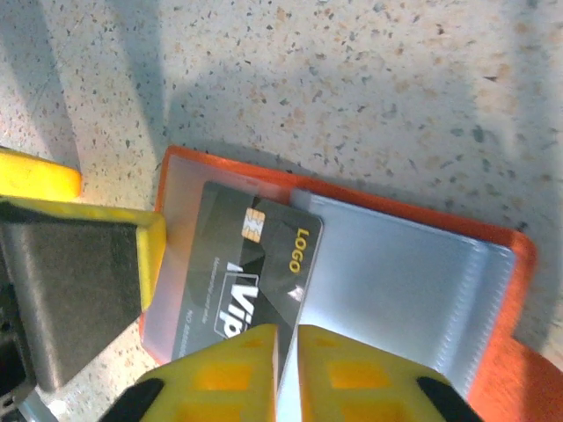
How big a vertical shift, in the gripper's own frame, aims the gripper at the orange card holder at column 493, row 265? 1.7 cm up
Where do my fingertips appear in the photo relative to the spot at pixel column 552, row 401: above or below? above
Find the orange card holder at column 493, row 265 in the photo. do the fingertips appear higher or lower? lower
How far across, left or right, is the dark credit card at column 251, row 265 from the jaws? 1.3 cm to the left
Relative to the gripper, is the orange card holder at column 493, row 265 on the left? no
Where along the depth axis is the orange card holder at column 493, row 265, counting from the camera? 9.7 cm
